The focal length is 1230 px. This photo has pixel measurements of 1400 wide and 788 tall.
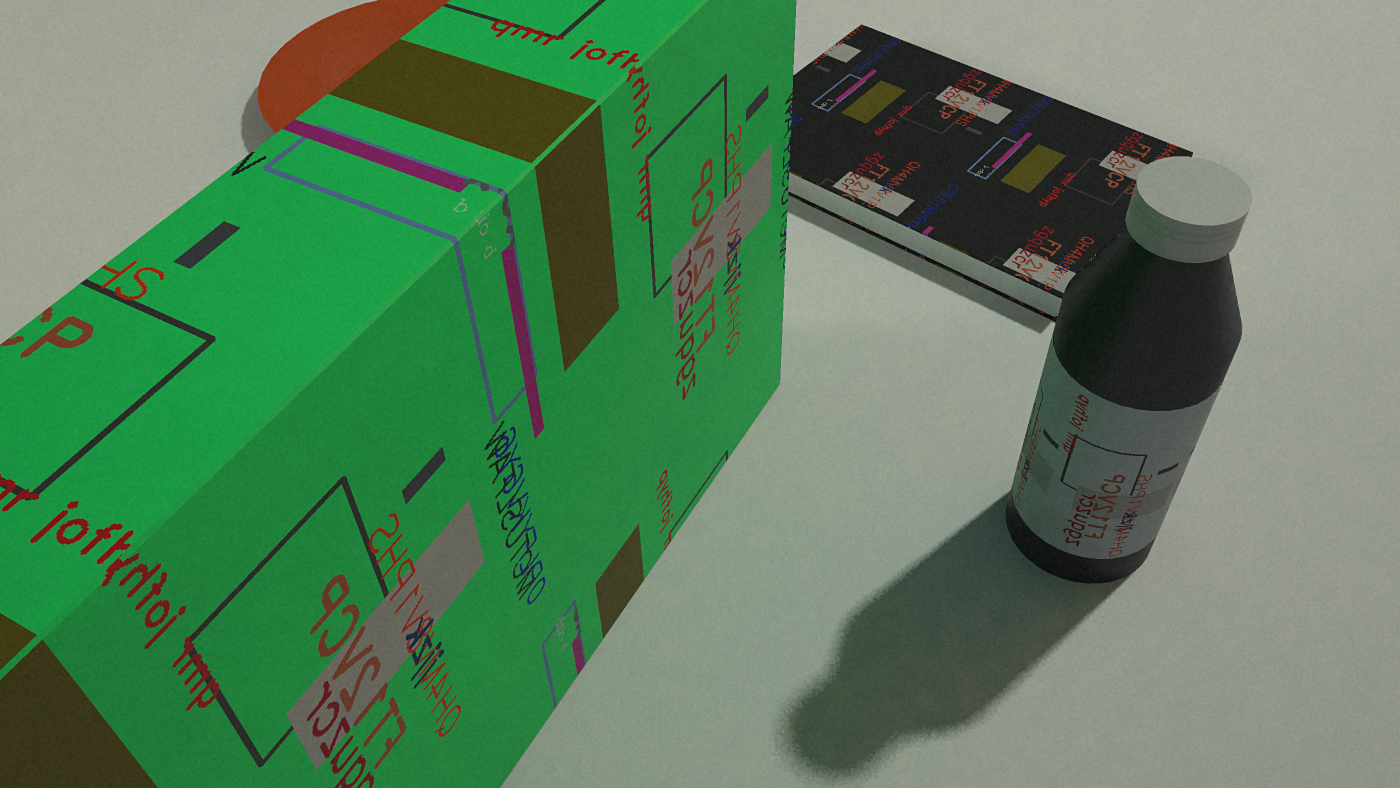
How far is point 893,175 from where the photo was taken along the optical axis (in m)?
0.559

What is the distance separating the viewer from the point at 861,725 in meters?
0.391

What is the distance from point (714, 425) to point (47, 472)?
0.835 ft

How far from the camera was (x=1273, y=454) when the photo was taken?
0.463 metres

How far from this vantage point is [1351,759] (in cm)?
38.0

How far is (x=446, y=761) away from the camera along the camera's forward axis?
13.26 inches

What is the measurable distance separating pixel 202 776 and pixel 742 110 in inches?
8.94

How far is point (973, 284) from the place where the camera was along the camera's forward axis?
53.0 cm

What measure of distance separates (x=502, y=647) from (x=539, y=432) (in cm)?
6.8

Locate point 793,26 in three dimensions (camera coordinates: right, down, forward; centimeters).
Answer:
(2.8, -11.1, 37.3)

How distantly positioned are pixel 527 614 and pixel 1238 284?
34.8cm

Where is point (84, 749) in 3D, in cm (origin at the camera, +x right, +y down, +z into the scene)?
(-10.4, 6.0, 20.7)

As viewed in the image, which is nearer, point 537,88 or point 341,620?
point 341,620

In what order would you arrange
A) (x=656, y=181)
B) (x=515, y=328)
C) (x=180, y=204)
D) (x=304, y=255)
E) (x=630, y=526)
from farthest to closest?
(x=180, y=204) → (x=630, y=526) → (x=656, y=181) → (x=515, y=328) → (x=304, y=255)

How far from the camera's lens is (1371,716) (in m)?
0.390

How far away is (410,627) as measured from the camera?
0.960 ft

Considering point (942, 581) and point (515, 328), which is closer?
point (515, 328)
